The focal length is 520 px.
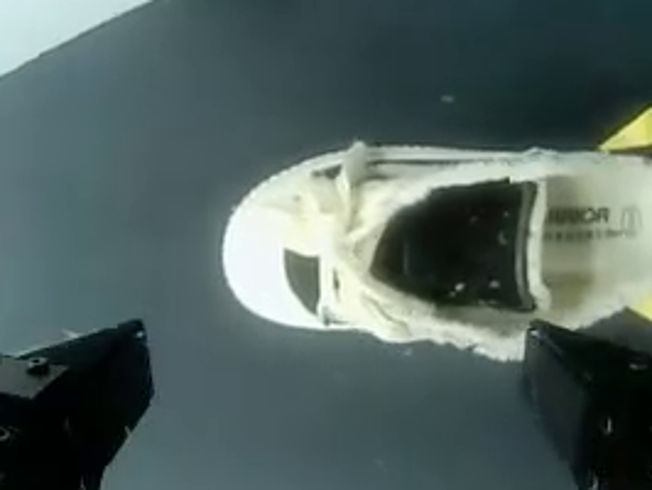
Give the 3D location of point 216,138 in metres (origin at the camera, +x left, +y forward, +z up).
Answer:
(0.070, 0.322, 0.067)

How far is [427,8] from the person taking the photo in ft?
0.938

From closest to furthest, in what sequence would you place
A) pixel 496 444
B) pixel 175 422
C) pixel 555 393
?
pixel 555 393
pixel 496 444
pixel 175 422

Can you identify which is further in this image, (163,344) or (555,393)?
(163,344)

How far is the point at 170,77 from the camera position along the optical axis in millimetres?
326

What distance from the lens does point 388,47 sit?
0.963ft

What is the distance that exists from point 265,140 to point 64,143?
0.536ft

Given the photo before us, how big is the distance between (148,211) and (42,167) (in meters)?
0.106

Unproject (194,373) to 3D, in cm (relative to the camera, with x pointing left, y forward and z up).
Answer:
(8.9, 34.2, -9.1)

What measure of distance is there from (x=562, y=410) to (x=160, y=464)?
0.346 m

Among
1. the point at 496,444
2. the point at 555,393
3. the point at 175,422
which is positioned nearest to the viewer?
the point at 555,393

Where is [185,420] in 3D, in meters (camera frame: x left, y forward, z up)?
(0.099, 0.348, -0.128)

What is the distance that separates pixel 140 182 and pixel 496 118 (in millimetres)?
235

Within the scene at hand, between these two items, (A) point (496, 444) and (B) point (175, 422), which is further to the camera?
(B) point (175, 422)

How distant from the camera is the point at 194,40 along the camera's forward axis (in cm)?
32.0

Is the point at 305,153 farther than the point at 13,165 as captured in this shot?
No

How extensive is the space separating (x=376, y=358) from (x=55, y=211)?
256 mm

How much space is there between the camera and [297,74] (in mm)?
307

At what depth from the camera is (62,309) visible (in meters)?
0.364

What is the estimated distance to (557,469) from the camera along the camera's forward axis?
29.4 cm

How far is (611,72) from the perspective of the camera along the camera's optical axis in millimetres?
265

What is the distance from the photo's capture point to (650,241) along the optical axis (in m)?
0.242

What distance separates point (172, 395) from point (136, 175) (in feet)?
0.515
